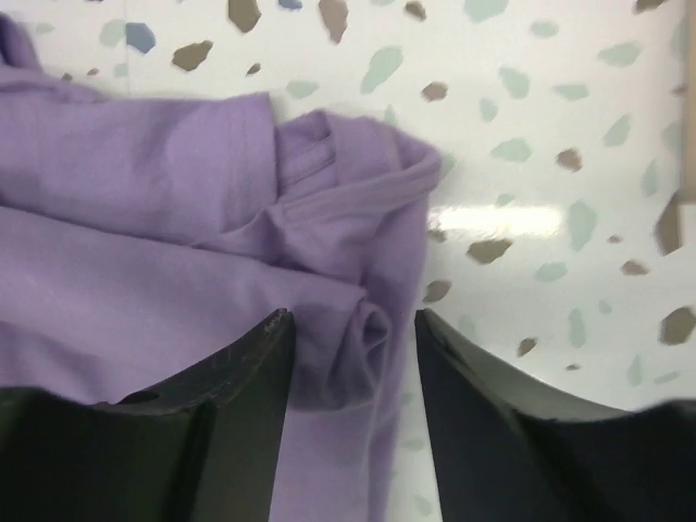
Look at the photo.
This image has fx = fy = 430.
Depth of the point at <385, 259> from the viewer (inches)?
It's about 6.8 inches away.
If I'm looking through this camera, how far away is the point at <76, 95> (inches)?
Somewhere near 7.3 inches.
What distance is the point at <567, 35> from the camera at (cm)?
18.0 centimeters or so.
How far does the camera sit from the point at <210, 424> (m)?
0.066 meters, roughly.
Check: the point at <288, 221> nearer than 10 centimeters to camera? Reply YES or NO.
NO.
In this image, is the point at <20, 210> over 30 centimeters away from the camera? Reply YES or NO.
NO.
